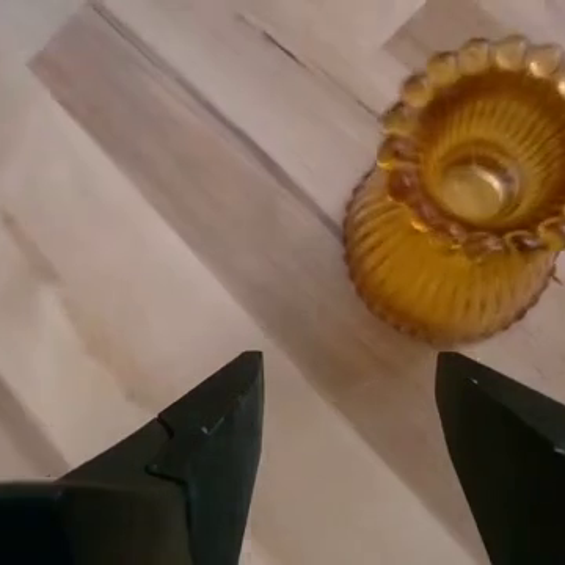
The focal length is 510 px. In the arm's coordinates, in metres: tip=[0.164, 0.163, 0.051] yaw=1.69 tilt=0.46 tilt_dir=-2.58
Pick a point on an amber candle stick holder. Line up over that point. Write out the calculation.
Amber candle stick holder: at (492, 179)
Where the gripper would land: (383, 351)
Offset right in the picture ≈ 0.026 m
Offset up in the picture ≈ 0.036 m
Picture right, in the arm's axes = (cos(yaw), sin(yaw)) = (cos(1.69), sin(1.69)) = (-0.119, 0.993)
Picture up, in the arm's axes = (-sin(yaw), cos(yaw)) = (-0.993, -0.119)
Move = offset right * picture right + offset up * picture up = 0.026 * (-0.119, 0.993) + 0.036 * (-0.993, -0.119) = (-0.039, 0.022) m
New position = tip + move = (0.164, 0.163) + (-0.039, 0.022) = (0.125, 0.185) m
Length of the move = sqrt((-0.039)^2 + 0.022^2) = 0.045 m
Lined up before the move (within 0.02 m)? 0.045 >= 0.02, so no
